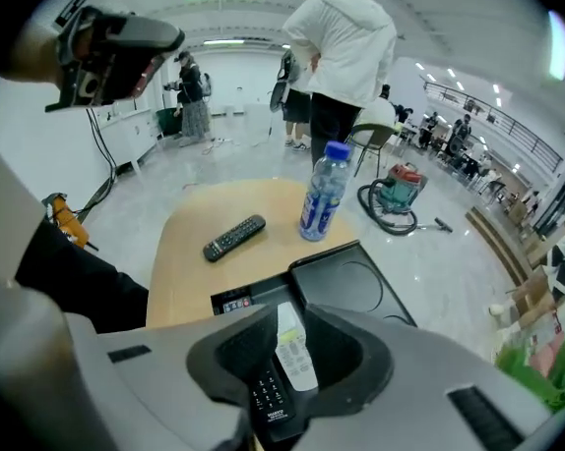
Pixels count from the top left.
is the camera less than 0.37 m away from the slim white plastic remote control at (290, 356)

yep

The black box container at (352, 277): more than 0.52 m from the lens or not?

nope

How far is it from the black box container at (352, 277) over to the wooden bench at (185, 273) in m?

approximately 0.311 m

Report the depth value at the wooden bench at (185, 273). Measure in m.

approximately 0.264 m

I'd like to know which is nearer the camera: the black remote at (234, 238) or the spot at pixel (306, 100).

the black remote at (234, 238)

Compared with the spot at pixel (371, 131), is the spot at pixel (203, 144) closer to the camera?

nope

Depth reading at the spot at pixel (332, 198) in m?

approximately 0.258 m

